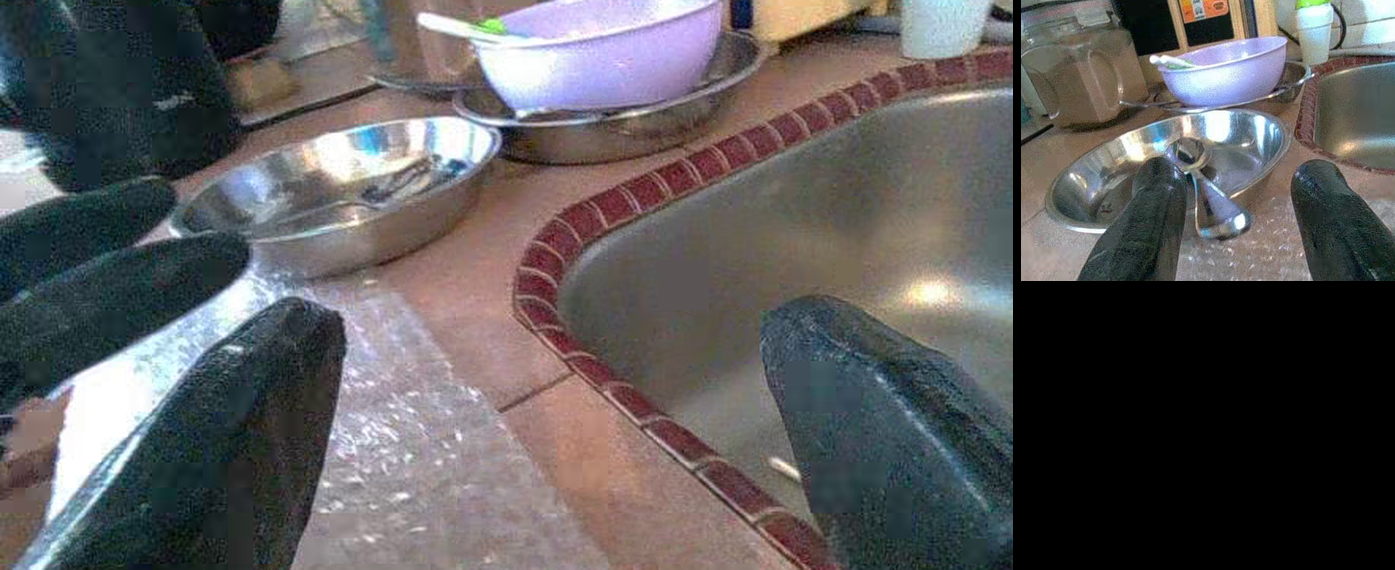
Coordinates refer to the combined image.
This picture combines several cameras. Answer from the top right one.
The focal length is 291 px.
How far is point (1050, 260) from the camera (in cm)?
17.3
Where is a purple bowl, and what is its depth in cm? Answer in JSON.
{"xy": [1225, 68], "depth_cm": 26.5}
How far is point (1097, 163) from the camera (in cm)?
22.6
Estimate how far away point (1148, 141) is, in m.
0.25
